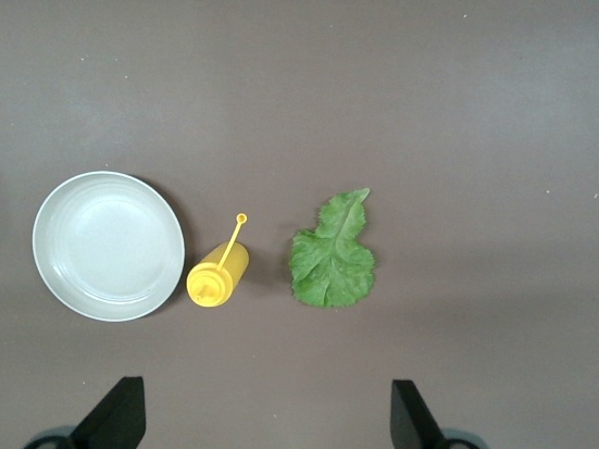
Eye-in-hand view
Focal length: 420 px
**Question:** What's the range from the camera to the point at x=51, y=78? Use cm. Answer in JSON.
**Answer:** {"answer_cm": 53.9}

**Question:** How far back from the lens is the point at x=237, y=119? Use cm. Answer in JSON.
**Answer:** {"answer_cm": 54.3}

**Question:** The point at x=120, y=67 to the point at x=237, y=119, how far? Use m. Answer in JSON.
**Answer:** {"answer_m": 0.162}

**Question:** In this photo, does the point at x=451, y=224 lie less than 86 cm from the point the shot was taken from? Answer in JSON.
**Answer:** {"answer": true}

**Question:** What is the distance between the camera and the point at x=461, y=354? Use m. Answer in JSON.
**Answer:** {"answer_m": 0.582}

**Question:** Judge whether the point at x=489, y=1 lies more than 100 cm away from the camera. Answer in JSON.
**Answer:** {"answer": false}

